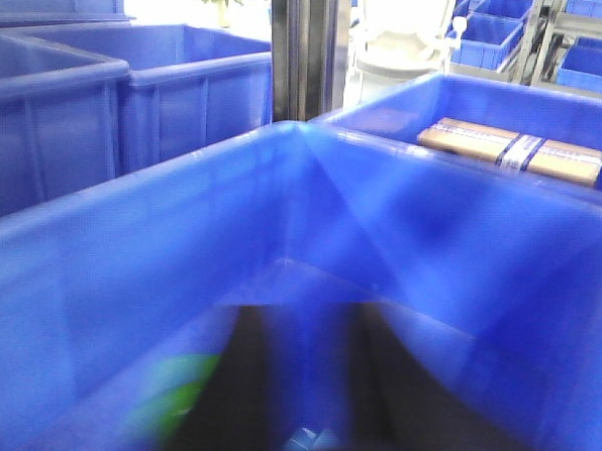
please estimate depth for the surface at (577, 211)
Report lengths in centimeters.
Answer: I'd say 40.2 centimeters.
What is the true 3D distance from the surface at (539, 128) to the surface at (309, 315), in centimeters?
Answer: roughly 51.9 centimeters
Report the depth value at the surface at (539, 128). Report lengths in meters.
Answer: Roughly 0.764 meters from the viewpoint.
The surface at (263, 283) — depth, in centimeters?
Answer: The depth is 50.6 centimeters.
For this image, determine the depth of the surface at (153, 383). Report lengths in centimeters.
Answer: Around 38.6 centimeters.
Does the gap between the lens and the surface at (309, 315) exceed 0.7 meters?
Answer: No
